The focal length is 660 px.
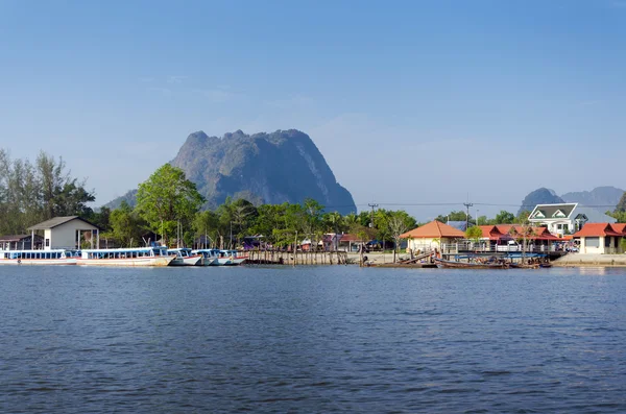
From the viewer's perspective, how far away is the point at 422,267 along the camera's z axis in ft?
262

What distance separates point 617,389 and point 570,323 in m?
12.1

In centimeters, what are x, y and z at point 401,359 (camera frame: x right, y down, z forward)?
(258, 445, 1927)

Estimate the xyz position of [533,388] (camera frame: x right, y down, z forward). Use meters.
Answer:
(5.31, 4.37, 15.87)

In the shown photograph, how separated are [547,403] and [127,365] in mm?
10924

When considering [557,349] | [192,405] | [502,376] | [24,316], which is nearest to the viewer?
[192,405]

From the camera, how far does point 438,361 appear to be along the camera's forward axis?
62.2 feet

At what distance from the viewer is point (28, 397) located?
48.6ft

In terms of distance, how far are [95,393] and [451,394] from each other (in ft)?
26.9

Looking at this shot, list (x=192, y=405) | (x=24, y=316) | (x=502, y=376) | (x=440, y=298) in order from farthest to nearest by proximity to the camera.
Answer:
(x=440, y=298), (x=24, y=316), (x=502, y=376), (x=192, y=405)

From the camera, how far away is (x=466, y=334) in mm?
24141

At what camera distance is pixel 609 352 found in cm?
2050

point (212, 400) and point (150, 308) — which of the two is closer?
point (212, 400)

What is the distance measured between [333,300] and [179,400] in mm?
22872

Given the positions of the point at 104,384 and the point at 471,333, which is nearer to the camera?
the point at 104,384

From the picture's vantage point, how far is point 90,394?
15.1 m

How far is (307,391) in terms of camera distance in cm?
1555

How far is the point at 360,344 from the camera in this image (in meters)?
21.7

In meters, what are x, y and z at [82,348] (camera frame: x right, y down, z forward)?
(-7.28, 4.49, 20.84)

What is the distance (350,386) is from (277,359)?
3917 mm

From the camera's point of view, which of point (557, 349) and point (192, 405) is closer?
point (192, 405)

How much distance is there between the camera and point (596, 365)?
731 inches

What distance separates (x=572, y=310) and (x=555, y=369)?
15633 millimetres
